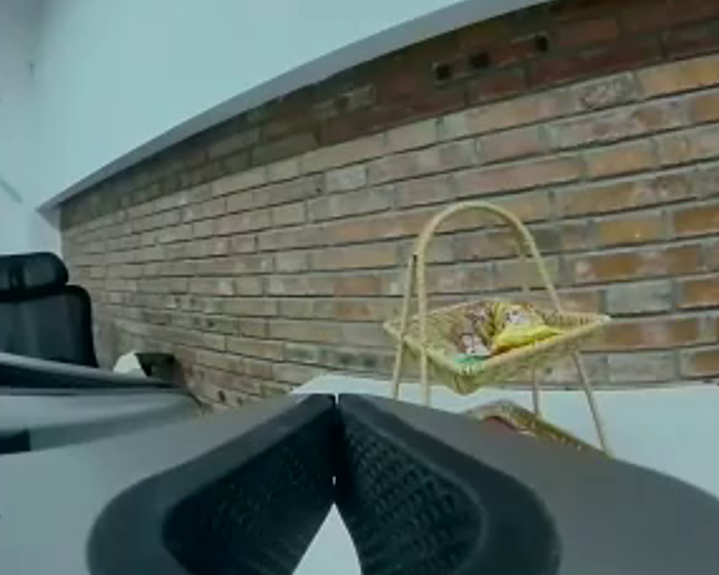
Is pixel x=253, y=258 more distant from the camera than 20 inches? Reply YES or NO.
YES
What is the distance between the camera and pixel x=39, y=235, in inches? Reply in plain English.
The camera is 72.3 inches from pixel x=39, y=235.
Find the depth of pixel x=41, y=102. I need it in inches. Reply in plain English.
Somewhere near 64.6 inches.
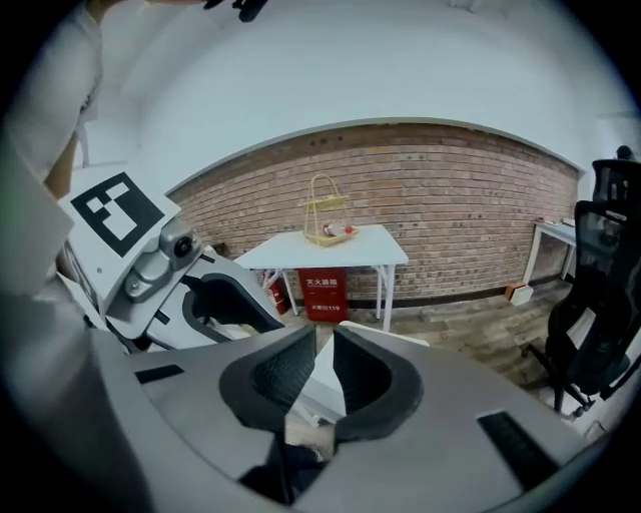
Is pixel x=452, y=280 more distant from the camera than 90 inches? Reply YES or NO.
NO
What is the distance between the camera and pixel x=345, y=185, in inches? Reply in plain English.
The camera is 38.8 inches from pixel x=345, y=185.
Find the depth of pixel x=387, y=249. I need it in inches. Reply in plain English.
Somewhere near 23.4 inches.
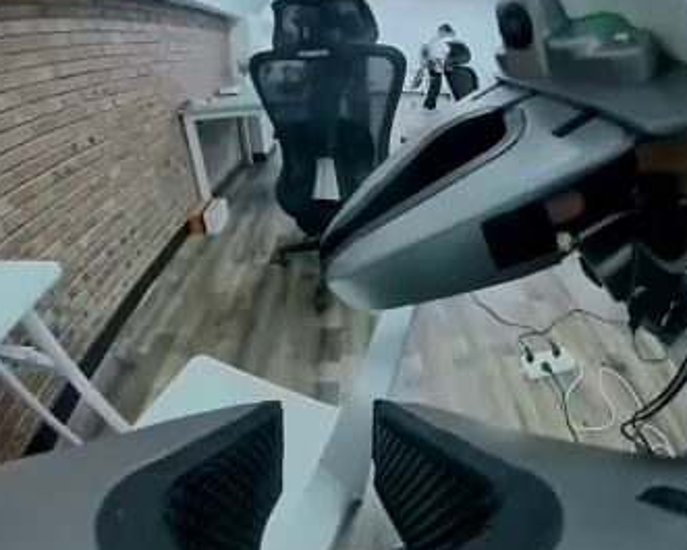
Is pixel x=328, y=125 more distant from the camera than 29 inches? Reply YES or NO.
YES
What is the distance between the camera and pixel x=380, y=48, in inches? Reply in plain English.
The camera is 29.9 inches from pixel x=380, y=48.
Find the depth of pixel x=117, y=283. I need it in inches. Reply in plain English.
Somewhere near 47.4 inches.
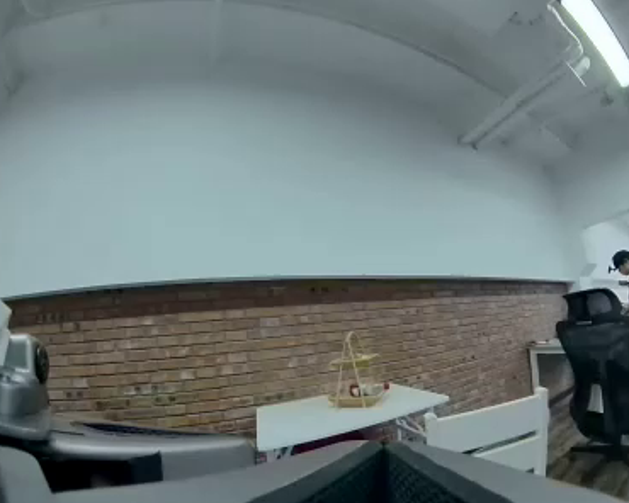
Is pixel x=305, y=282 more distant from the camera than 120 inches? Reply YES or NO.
NO
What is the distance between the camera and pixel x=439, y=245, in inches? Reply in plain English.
The camera is 67.5 inches from pixel x=439, y=245.
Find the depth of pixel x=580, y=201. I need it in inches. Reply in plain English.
Somewhere near 86.6 inches.
